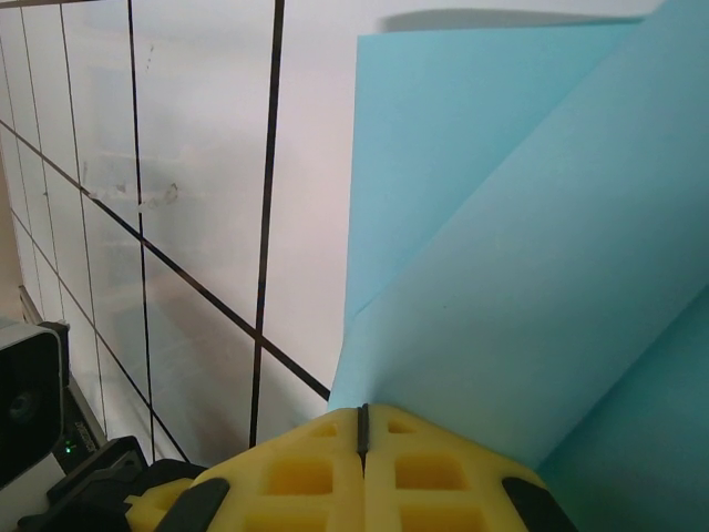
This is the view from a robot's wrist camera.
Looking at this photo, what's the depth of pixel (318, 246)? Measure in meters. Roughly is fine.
0.11
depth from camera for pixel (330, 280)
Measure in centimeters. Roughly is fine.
11
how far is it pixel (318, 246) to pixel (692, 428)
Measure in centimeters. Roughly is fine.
8
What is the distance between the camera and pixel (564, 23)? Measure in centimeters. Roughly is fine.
6
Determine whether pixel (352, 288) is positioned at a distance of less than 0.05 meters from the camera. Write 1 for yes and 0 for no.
0
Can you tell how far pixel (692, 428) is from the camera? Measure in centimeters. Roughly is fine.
6
